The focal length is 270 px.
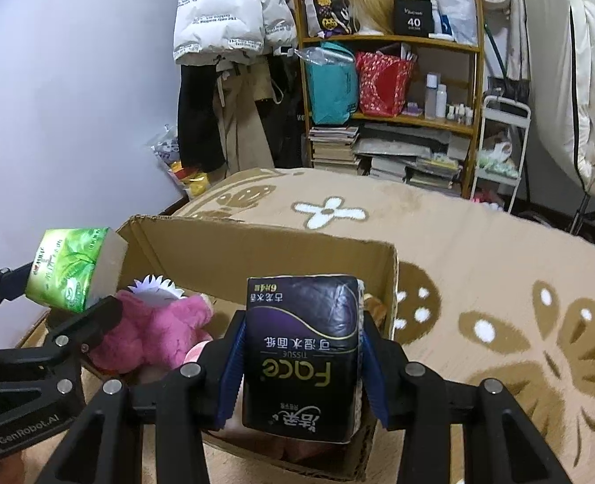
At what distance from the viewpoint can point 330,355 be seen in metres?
0.090

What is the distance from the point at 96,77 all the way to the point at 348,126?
3.484 feet

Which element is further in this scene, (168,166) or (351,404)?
(168,166)

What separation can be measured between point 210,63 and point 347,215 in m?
0.777

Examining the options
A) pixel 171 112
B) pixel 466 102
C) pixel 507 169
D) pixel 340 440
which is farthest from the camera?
pixel 171 112

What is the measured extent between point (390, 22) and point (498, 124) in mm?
598

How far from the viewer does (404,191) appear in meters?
0.449

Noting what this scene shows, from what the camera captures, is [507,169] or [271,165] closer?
[507,169]

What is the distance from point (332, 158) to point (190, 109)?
0.612m

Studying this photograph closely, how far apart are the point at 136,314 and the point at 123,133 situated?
108.8 cm

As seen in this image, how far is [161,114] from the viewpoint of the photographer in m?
1.033

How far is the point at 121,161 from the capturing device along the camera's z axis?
950mm

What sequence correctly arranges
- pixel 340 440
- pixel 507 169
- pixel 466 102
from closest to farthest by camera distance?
1. pixel 340 440
2. pixel 507 169
3. pixel 466 102

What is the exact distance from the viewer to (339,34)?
81.2 cm

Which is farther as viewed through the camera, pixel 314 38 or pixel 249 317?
pixel 314 38

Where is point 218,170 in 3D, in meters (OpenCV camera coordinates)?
(-0.341, -0.307, 1.113)

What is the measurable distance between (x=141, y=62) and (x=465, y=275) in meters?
1.327

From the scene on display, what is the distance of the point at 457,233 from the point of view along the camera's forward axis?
0.346 meters

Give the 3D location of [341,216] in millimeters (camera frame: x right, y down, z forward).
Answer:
(64, -36, 391)

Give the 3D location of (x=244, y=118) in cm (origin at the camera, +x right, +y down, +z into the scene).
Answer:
(-21.8, -50.7, 102.6)

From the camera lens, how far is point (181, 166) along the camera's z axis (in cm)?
106.3

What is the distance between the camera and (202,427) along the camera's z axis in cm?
6.1

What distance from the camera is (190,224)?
0.220 meters
